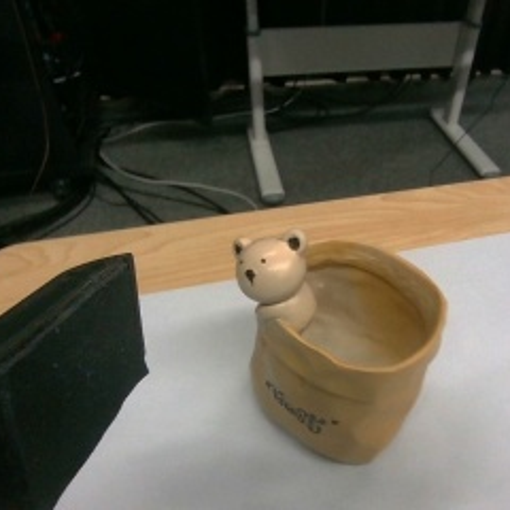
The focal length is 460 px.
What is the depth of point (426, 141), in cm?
175.1
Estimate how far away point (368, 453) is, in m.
0.21
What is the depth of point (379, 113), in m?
1.91
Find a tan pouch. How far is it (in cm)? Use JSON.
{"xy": [336, 372], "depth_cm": 17.1}
